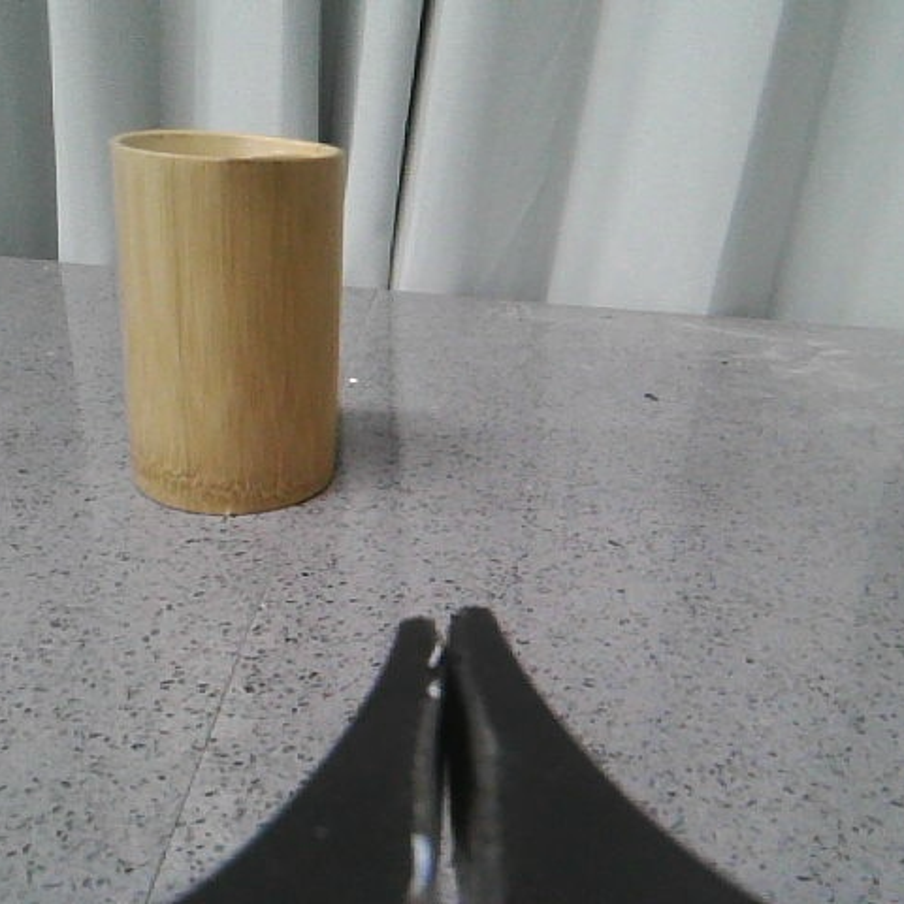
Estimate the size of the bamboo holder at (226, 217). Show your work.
Real size ≈ 14.6 cm
Opposite edges: (227, 134), (227, 513)
Size in the image = 513 − 134 = 379 px
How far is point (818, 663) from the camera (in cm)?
28.9
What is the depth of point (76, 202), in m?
0.665
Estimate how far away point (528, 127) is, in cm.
66.7
